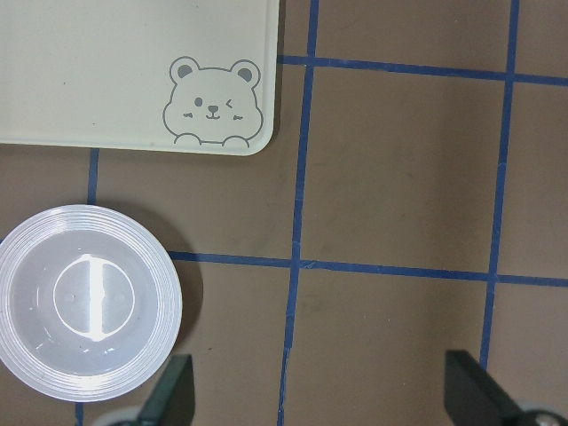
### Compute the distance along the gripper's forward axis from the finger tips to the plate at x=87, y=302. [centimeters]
32.1

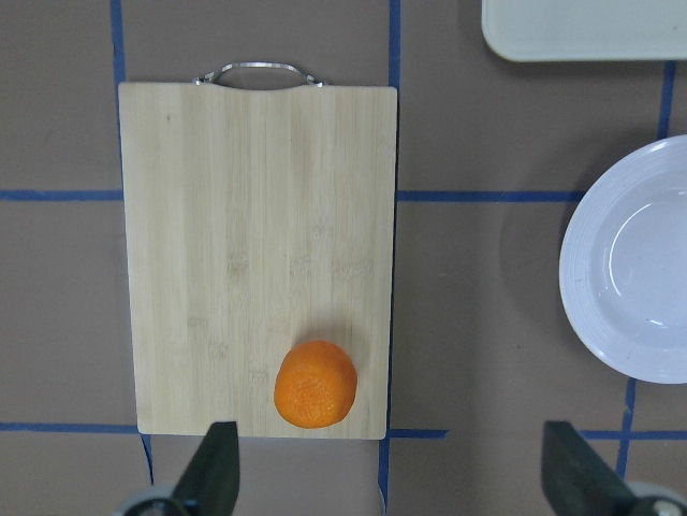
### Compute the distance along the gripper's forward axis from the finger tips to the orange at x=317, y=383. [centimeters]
24.8

